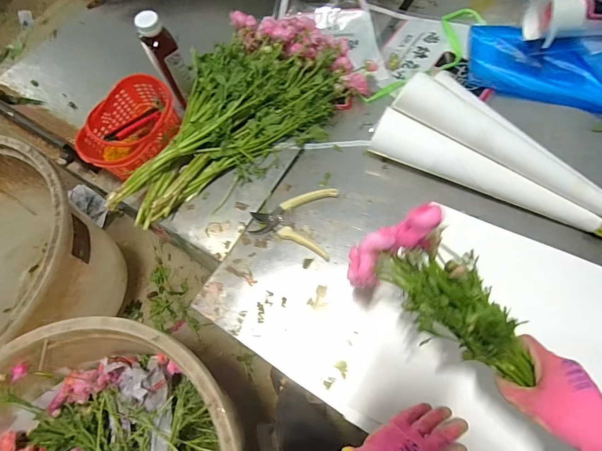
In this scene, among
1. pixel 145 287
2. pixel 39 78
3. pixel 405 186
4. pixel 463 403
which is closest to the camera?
pixel 463 403

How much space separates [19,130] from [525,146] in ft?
3.319

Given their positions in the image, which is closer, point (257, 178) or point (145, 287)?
point (257, 178)

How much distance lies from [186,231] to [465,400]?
536 millimetres

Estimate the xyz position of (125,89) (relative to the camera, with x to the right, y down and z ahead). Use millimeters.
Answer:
(-349, -270, 704)

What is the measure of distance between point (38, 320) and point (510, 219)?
1.128 meters

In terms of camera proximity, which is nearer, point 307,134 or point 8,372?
point 307,134

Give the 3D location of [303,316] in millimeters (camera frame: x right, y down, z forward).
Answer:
(5, 151, 586)

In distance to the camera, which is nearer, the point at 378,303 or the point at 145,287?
the point at 378,303

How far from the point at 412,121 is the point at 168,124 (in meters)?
0.448

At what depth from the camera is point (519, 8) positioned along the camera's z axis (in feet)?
2.626

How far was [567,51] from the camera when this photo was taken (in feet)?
2.454

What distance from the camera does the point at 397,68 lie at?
786 millimetres

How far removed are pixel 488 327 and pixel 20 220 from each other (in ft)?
5.384

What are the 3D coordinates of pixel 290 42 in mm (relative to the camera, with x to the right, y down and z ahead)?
(-22, -366, 705)

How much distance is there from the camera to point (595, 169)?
66.9cm

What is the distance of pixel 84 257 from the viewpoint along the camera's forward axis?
109.5 cm

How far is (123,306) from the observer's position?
1.413m

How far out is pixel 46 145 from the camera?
2.449 feet

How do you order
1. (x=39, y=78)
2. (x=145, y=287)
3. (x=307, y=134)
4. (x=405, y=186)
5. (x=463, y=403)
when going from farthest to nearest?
(x=145, y=287)
(x=39, y=78)
(x=307, y=134)
(x=405, y=186)
(x=463, y=403)

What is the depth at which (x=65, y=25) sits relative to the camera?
0.891m

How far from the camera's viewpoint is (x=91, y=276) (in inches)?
45.18

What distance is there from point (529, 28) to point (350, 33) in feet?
1.258
